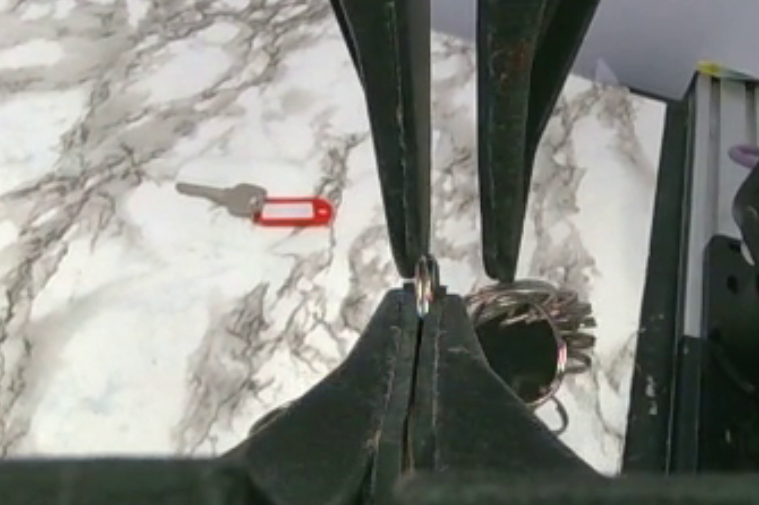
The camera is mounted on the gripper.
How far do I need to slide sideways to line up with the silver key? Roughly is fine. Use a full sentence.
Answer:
The left/right gap between the gripper fingers and the silver key measures 5 inches left.
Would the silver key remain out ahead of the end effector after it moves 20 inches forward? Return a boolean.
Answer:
false
